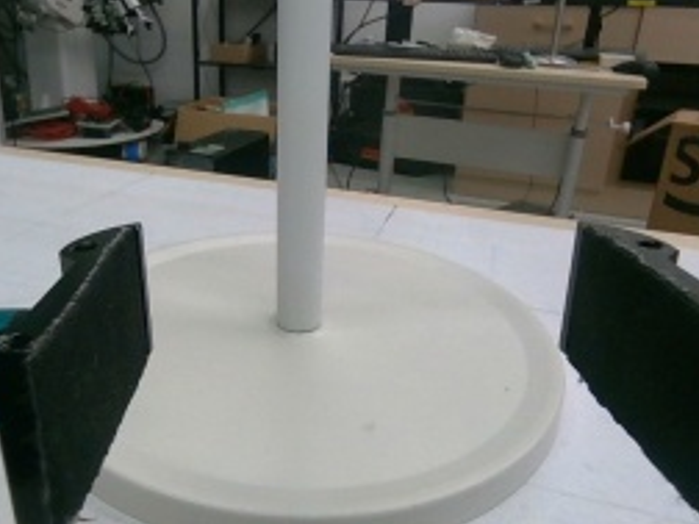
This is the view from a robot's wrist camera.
Prompt: distance camera the thin pole @ x=303, y=115
No need to be exact.
Response: Estimated at 212 millimeters.

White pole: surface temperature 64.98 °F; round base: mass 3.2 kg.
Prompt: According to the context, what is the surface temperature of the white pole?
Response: The white pole's surface temperature is 64.98 °F.

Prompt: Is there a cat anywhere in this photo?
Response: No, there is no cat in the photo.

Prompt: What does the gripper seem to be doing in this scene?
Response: Approaching an upright pole, perhaps to grasp it

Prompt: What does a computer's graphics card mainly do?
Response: It processes and renders the images shown on the display.

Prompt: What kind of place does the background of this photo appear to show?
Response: A cluttered lab or workshop

